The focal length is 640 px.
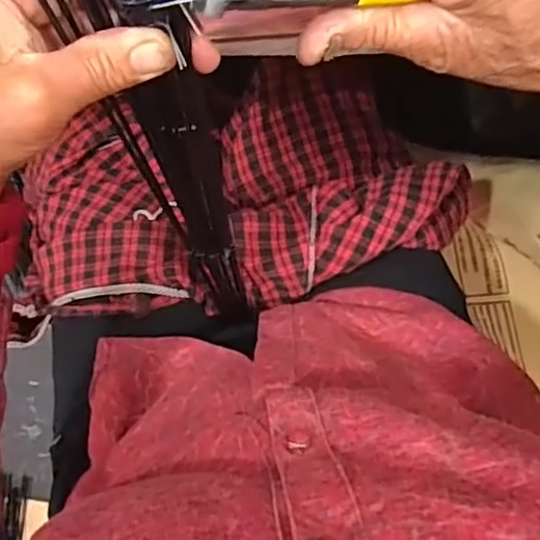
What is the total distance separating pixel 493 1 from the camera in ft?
0.760

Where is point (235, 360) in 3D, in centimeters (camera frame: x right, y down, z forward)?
(-2.5, 5.9, 43.2)

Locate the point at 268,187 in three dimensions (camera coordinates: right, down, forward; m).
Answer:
(-0.004, -0.082, 0.618)

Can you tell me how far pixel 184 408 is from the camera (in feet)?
1.336

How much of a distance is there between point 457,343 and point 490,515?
0.973ft

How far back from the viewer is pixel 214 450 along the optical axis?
339 mm

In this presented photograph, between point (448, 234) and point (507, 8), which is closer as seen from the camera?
point (507, 8)

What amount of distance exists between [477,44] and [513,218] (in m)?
0.529

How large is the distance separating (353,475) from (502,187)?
0.551 meters

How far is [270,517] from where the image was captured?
0.242 meters

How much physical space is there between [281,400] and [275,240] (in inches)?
8.68

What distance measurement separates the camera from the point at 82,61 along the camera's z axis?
0.225 m

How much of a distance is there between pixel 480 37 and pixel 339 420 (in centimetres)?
17.7

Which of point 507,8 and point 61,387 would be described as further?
point 61,387

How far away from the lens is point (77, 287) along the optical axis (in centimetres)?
53.9

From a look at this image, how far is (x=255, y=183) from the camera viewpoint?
0.611m

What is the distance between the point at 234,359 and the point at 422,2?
10.30 inches

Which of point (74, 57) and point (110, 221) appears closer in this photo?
point (74, 57)

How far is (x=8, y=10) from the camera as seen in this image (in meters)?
0.214

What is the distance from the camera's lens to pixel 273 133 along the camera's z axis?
1.964 feet

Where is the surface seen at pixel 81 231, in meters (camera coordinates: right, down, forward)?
(-0.171, -0.036, 0.555)
